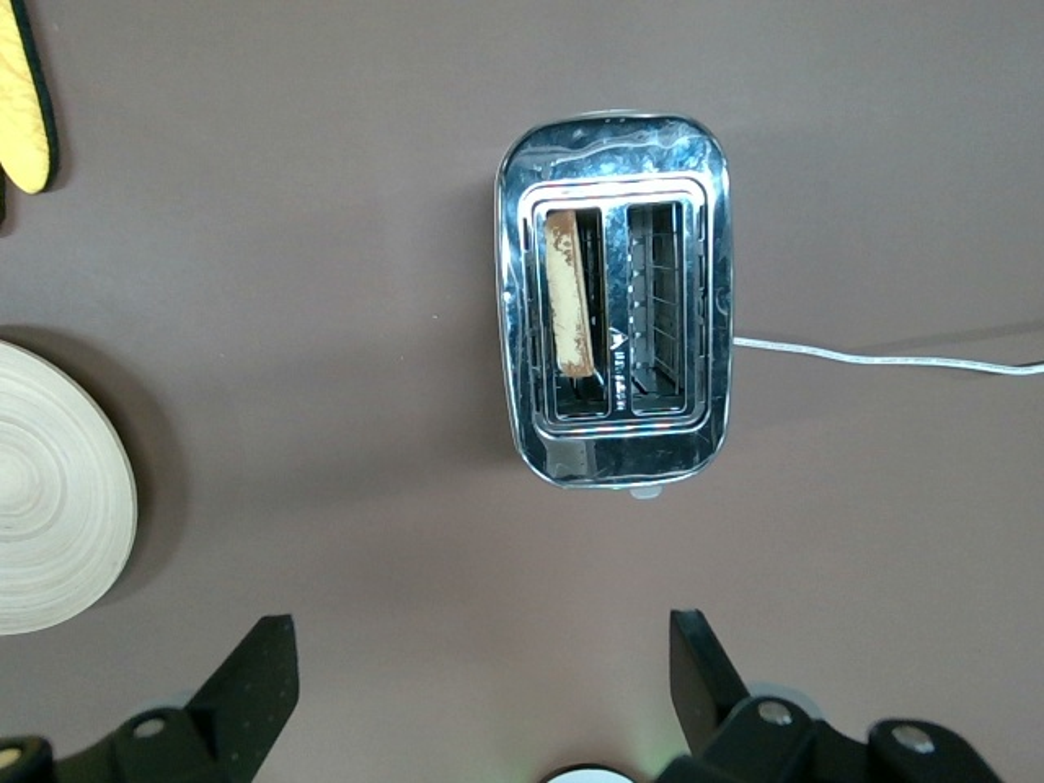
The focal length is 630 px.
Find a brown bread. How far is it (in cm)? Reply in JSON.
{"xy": [563, 292], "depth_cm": 41.3}
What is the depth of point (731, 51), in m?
0.539
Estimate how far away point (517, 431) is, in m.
0.434
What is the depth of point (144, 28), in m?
0.534
